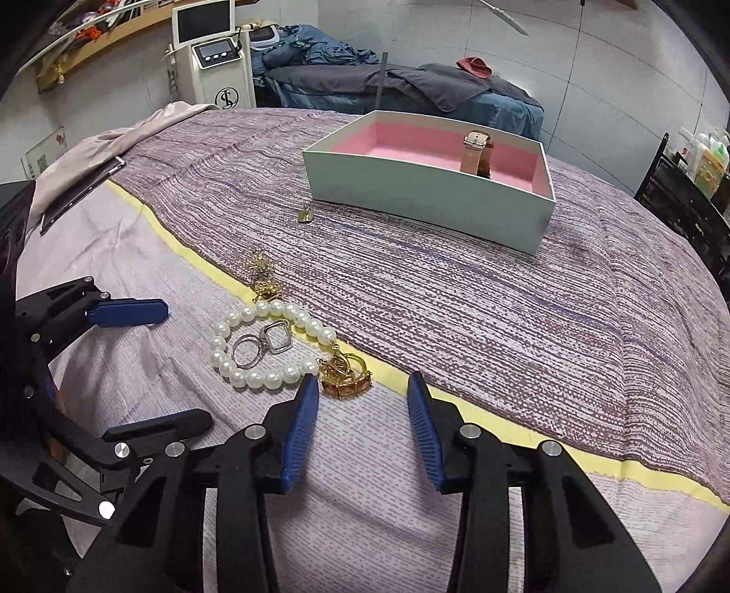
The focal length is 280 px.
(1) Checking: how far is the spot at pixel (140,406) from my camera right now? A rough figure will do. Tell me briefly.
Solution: Somewhere near 11 cm.
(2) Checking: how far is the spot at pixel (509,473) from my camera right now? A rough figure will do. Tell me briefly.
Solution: Somewhere near 6 cm.
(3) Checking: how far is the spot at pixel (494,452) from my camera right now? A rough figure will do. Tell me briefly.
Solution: Somewhere near 7 cm.
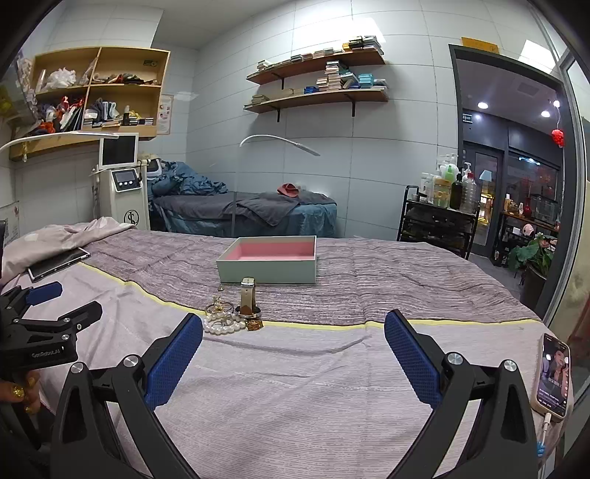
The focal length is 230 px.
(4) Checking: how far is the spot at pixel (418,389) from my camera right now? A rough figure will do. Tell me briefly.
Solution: Somewhere near 6 cm.
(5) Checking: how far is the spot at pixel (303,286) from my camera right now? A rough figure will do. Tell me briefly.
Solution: Somewhere near 42 cm.
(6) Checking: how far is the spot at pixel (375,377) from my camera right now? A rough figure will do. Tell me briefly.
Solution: Somewhere near 19 cm.
